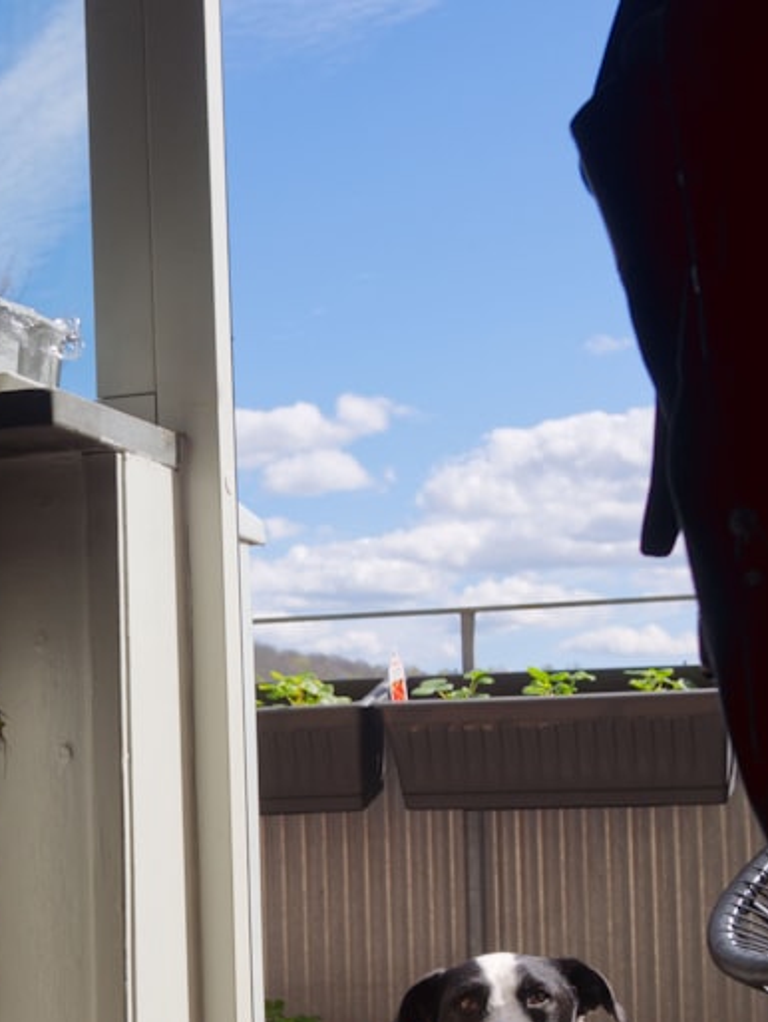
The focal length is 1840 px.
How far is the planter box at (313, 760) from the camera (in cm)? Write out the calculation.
Endpoints: (257, 760), (384, 760)
Physical size ≈ 18.9 cm
Apparent size = 384 - 257 = 127 px
Distance = focal length · physical size / apparent size = 1840 · 18.9 / 127 = 273.8 cm
